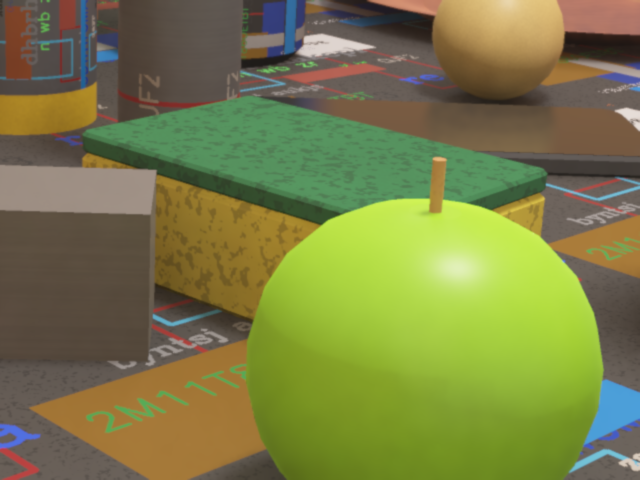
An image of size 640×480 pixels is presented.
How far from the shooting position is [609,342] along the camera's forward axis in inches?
15.31

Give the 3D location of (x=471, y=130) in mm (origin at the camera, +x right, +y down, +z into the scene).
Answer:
(57, -41, 562)

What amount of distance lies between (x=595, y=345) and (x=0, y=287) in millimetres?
149

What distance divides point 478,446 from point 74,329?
133 millimetres

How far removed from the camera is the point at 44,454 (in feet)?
1.03

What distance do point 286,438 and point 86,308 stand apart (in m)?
0.10

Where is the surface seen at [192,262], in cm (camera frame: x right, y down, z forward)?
(-3.4, 0.6, 39.6)

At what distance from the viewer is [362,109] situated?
0.58 metres

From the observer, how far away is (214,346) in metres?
0.37

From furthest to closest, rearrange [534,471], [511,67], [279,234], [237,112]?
[511,67], [237,112], [279,234], [534,471]

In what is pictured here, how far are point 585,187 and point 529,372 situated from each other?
0.911 ft

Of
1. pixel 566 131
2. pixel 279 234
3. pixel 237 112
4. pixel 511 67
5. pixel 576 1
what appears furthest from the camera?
pixel 576 1

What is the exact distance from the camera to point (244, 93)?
0.64m

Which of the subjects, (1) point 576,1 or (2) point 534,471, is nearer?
(2) point 534,471

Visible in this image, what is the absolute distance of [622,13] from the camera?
0.86 meters

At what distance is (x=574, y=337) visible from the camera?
0.27m

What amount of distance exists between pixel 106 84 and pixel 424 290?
0.40m

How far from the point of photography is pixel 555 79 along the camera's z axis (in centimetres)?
69.7

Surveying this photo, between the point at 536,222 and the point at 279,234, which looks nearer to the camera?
the point at 279,234

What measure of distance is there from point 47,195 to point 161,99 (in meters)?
0.14

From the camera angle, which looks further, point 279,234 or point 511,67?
point 511,67

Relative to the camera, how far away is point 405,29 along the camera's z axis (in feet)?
2.62

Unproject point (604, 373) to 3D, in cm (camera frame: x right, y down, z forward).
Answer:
(7.1, 3.3, 36.9)
